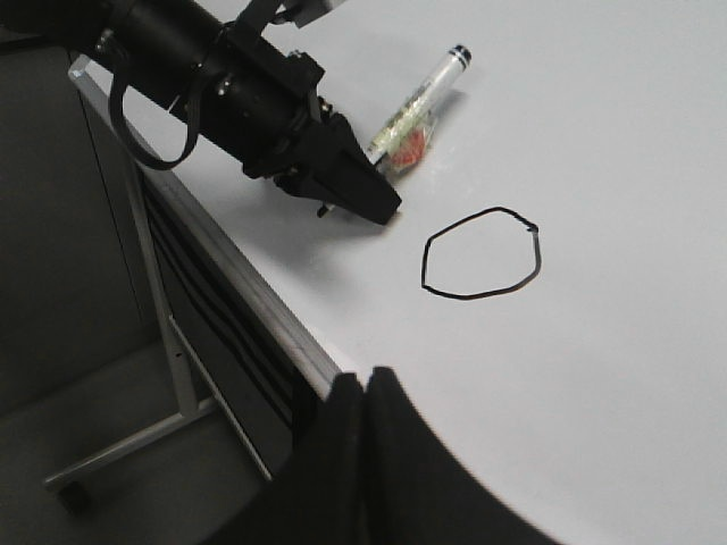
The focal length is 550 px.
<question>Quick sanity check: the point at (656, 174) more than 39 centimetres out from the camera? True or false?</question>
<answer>false</answer>
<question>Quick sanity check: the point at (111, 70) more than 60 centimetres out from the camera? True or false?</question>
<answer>false</answer>
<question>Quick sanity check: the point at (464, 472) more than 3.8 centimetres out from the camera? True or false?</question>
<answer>true</answer>
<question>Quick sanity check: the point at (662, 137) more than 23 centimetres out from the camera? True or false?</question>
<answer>true</answer>
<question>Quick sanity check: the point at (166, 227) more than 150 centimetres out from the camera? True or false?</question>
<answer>false</answer>
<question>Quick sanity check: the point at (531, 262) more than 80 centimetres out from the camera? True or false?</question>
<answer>false</answer>
